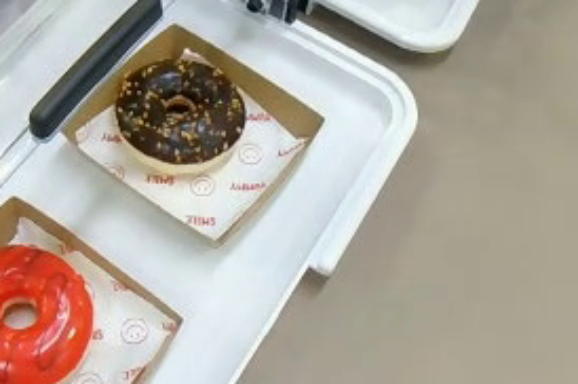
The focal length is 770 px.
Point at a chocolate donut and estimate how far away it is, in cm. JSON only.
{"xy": [178, 108], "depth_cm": 52.9}
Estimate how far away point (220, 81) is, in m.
0.555
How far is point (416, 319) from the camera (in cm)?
52.6
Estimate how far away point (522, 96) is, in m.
0.648
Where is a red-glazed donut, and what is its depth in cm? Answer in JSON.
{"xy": [28, 357], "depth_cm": 42.1}
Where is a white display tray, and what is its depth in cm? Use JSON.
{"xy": [230, 288], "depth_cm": 50.2}
